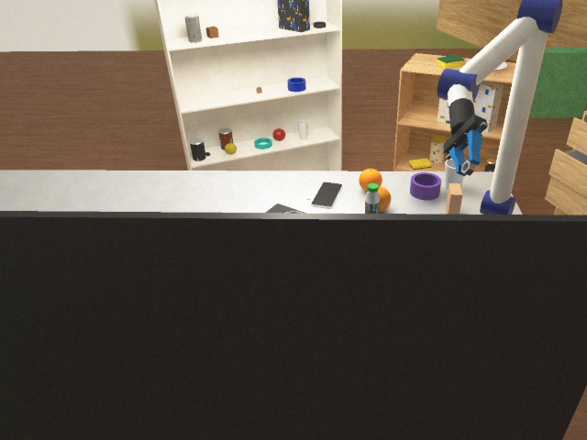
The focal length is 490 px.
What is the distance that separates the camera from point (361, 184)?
5.242 feet

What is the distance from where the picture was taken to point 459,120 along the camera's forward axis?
1006 millimetres

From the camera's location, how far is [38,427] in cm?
135.7

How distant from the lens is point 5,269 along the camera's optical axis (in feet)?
3.385

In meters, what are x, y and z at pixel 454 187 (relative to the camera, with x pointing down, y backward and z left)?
(-0.098, -1.447, -0.483)

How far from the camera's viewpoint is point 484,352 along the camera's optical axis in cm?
105.0

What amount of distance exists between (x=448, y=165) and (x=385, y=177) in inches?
8.60

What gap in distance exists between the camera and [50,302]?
1.075 meters

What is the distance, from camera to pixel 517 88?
1.113 metres

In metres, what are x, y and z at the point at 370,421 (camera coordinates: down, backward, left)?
(0.505, -1.225, -0.193)

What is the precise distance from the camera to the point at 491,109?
2301mm

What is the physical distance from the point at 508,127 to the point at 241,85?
1.877 m

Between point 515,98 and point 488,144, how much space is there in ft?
5.306

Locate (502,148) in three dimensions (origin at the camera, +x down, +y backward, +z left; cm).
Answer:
(-17.9, -120.9, -52.6)

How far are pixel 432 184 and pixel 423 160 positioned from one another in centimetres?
112.8

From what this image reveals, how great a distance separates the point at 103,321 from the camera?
1.095 m

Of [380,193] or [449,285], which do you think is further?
[380,193]

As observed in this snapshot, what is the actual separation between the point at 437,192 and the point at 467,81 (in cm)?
55.2

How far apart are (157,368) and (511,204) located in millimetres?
979
